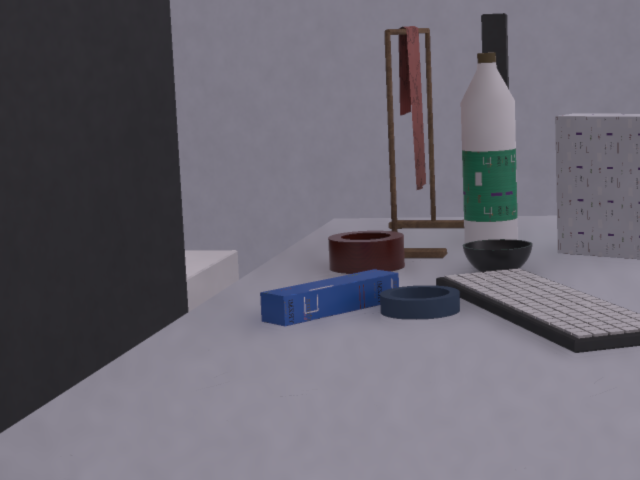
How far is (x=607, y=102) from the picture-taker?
4.56 m

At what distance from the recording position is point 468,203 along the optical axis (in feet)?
7.30

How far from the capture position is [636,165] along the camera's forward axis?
200.9cm

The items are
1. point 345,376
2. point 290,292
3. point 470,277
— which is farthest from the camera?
point 470,277

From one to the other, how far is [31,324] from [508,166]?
0.79 m

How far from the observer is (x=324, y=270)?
2.06 metres

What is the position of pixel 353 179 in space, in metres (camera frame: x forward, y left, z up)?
(5.243, -0.129, 0.233)

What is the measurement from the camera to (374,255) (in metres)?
2.01

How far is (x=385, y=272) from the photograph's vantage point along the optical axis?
179.8 centimetres

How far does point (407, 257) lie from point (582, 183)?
0.29 m

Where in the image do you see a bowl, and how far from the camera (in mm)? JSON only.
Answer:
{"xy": [497, 254], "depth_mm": 1923}

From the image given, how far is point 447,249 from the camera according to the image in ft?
7.22

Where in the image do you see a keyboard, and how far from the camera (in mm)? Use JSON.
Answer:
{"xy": [549, 309], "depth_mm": 1619}

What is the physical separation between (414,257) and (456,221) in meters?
0.32

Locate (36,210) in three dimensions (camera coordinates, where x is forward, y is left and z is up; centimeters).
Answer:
(206.0, 42.9, 4.5)

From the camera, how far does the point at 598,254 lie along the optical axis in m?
2.07

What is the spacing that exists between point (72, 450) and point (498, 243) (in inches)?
38.05

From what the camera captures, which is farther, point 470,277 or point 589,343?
point 470,277

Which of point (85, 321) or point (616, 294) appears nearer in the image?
point (616, 294)
